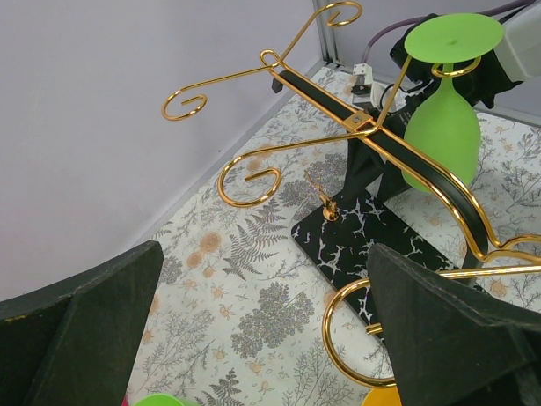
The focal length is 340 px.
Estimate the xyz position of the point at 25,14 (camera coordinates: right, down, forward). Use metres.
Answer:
(-0.291, -0.224, 0.404)

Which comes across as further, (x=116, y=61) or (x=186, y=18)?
(x=186, y=18)

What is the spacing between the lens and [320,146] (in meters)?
0.653

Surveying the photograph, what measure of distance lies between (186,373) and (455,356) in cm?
48.8

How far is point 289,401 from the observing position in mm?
430

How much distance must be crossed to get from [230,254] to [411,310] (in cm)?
49.0

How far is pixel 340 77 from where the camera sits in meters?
0.746

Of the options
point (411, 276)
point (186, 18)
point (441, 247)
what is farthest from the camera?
point (186, 18)

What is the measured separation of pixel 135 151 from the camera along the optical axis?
588mm

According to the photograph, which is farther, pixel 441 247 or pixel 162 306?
pixel 162 306

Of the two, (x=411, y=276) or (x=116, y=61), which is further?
(x=116, y=61)

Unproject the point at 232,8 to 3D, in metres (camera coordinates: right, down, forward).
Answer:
(-0.066, -0.341, 0.598)

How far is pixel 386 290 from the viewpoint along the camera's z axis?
0.126 m

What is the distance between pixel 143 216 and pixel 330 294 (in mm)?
389

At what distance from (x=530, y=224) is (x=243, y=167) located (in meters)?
0.475

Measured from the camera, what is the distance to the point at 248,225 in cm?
60.2

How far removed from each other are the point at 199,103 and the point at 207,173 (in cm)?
14.3

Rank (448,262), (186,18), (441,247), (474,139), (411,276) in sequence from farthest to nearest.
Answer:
(186,18) > (441,247) > (448,262) > (474,139) > (411,276)

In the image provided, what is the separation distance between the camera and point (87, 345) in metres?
0.090

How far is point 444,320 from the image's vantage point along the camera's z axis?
0.279 feet

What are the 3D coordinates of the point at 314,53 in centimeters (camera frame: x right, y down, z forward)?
(10.3, -35.2, 80.6)

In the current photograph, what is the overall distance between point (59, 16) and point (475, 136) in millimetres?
515

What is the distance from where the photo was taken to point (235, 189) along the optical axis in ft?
2.156
